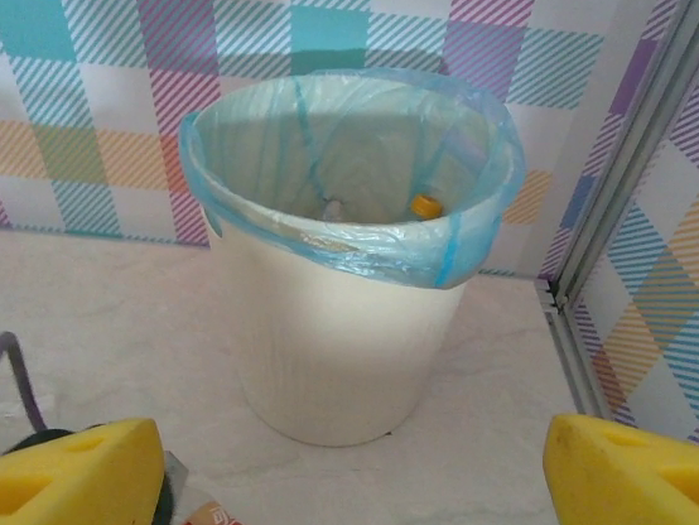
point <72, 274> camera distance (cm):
67.5
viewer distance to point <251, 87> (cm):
46.1
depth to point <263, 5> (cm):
54.3
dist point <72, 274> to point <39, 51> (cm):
28.6
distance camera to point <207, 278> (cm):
69.1
